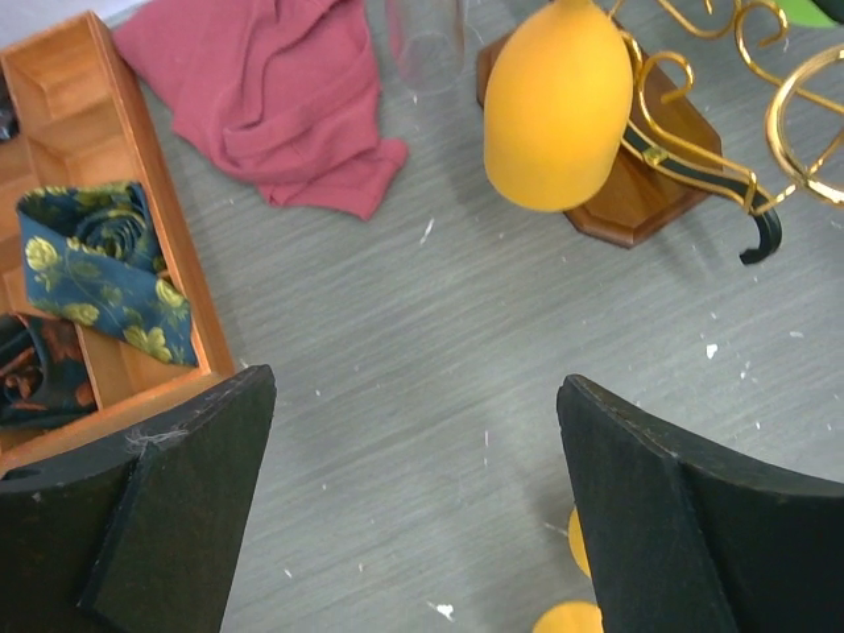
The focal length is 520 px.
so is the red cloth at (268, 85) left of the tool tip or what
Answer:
Yes.
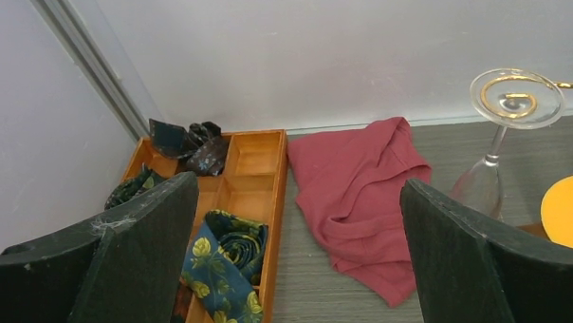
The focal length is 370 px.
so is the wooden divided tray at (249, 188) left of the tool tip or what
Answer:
Yes.
